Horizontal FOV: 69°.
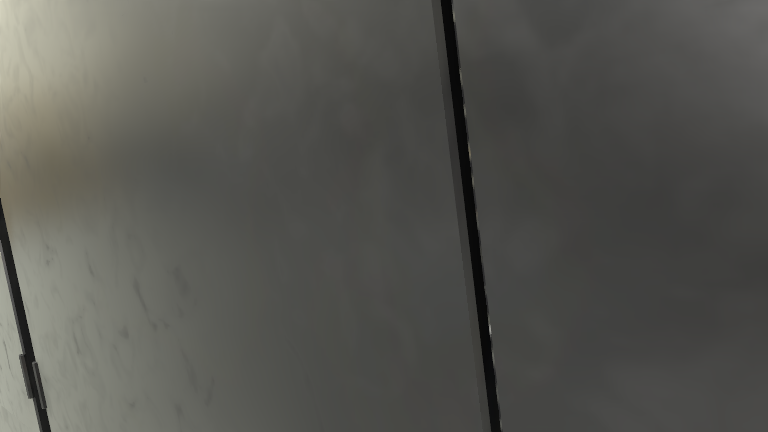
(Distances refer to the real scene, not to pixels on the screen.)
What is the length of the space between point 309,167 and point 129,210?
0.598ft

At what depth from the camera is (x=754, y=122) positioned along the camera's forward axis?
122 mm

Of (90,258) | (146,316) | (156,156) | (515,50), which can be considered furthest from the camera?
(90,258)

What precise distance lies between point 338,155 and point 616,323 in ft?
0.376

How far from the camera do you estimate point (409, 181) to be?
0.629ft

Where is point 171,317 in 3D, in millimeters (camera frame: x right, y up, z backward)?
(-129, -62, -339)

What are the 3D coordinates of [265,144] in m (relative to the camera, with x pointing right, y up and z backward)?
(-0.052, 0.031, -0.244)

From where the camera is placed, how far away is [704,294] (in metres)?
0.135

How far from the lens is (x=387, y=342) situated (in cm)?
21.4

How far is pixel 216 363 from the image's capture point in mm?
310

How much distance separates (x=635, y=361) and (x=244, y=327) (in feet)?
0.634

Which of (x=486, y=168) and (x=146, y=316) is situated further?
(x=146, y=316)

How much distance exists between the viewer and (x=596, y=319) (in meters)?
0.155

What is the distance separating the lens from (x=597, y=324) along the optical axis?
155 millimetres

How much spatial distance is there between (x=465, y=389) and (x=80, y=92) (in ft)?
1.067

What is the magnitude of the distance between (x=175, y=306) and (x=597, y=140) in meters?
0.270

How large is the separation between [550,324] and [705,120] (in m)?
0.070

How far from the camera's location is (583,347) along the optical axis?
0.522 feet

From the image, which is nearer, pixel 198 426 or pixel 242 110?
pixel 242 110

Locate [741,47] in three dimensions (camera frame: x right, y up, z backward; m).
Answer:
(0.078, 0.037, -0.121)

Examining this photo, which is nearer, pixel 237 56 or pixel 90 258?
pixel 237 56

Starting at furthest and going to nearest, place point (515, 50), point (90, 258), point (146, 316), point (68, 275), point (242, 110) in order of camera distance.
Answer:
1. point (68, 275)
2. point (90, 258)
3. point (146, 316)
4. point (242, 110)
5. point (515, 50)

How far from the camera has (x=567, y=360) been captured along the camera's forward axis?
16.3 centimetres
